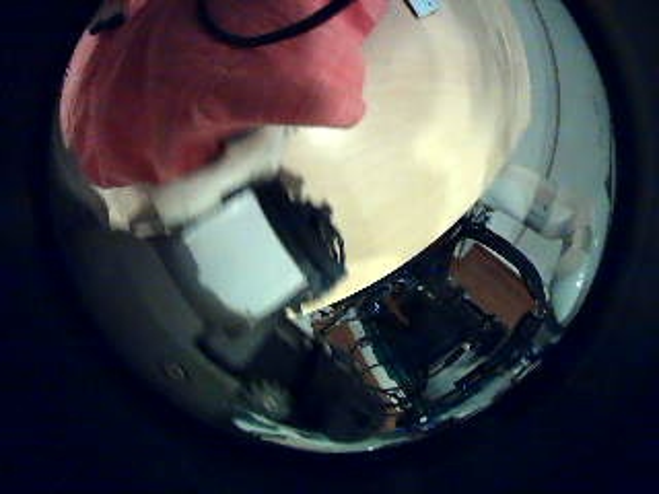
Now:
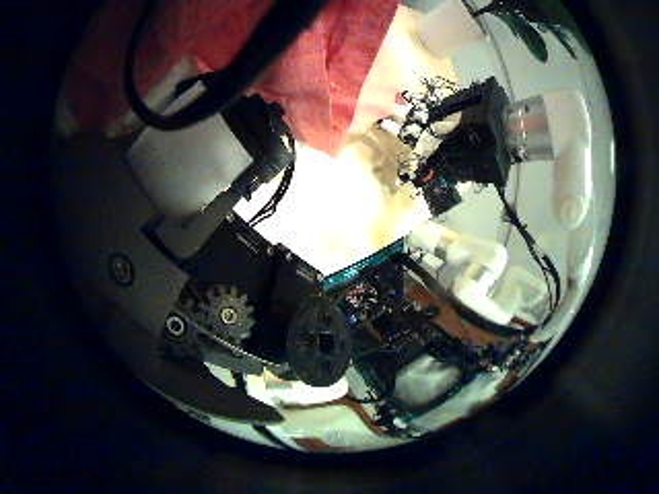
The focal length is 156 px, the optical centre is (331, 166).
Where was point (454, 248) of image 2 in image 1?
[557, 205]
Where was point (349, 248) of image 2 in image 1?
[405, 236]
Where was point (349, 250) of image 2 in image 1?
[404, 241]
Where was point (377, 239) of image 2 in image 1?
[461, 202]
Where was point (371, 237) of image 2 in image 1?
[455, 199]
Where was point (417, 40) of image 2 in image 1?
out of view
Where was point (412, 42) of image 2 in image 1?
out of view
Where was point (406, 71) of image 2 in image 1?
out of view
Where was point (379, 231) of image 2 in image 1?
[469, 181]
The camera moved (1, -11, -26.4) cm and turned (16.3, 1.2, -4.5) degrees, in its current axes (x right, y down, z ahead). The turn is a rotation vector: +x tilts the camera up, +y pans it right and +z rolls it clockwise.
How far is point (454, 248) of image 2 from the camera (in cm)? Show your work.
In image 1: (557, 205)
Lens distortion: too large to triangulate
Depth: about 31.6 cm
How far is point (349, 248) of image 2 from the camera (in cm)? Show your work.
In image 1: (405, 236)
Lens distortion: too large to triangulate
Depth: about 35.8 cm
